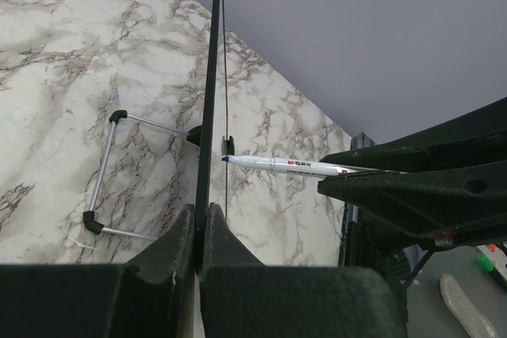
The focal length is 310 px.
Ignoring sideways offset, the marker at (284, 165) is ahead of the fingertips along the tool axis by 4.7 cm.
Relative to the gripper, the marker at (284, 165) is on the right.
